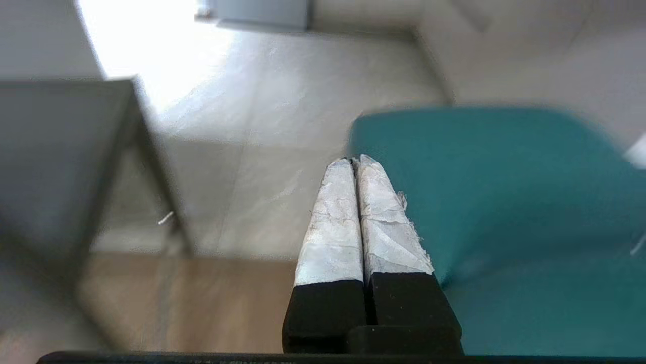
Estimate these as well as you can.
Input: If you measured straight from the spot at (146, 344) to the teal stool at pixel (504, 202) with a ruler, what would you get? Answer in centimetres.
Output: 82.6 cm
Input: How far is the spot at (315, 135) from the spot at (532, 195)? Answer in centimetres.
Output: 107.7 cm
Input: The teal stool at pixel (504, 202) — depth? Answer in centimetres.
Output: 35.7 cm
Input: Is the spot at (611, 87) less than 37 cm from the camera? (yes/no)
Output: no
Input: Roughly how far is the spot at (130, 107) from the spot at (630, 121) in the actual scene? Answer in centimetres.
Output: 97.8 cm
